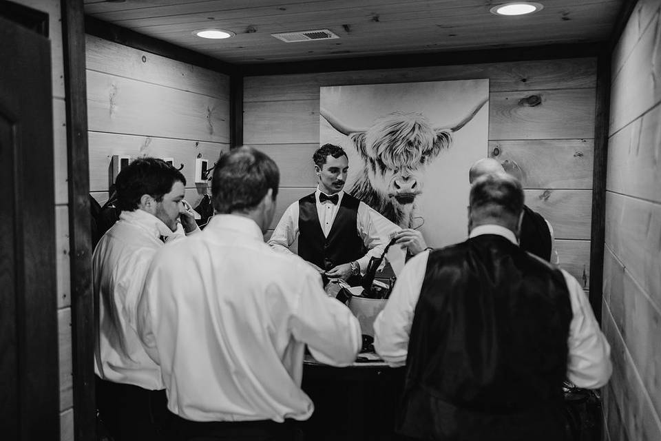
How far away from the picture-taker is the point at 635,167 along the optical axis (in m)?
2.34

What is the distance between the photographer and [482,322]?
1.75 meters

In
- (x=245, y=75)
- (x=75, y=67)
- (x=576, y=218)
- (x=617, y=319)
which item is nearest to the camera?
(x=75, y=67)

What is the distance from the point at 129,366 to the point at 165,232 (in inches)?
23.7

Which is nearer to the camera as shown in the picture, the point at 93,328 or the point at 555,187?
the point at 93,328

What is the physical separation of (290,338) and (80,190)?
3.35ft

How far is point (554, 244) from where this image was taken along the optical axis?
12.5ft

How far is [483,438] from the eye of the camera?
1.79m

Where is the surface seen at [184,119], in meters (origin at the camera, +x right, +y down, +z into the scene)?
(-1.01, -0.69, 4.05)

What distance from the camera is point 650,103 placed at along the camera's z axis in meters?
2.06

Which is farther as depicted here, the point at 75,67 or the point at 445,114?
the point at 445,114

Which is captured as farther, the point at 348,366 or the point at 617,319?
the point at 617,319

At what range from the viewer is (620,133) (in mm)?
3025

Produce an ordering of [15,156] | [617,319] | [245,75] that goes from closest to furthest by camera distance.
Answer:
[15,156] < [617,319] < [245,75]

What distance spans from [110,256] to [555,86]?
3.00 meters

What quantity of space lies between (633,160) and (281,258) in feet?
5.15

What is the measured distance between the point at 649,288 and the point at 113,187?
2.60m

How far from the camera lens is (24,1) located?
6.55 ft

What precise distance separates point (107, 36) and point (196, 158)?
1097mm

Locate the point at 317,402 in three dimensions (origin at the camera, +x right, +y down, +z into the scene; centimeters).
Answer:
(-5, 77, 251)

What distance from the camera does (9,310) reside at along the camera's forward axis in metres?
1.70

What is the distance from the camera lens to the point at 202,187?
426 cm

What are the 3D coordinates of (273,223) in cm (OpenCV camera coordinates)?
(-46, 3, 476)
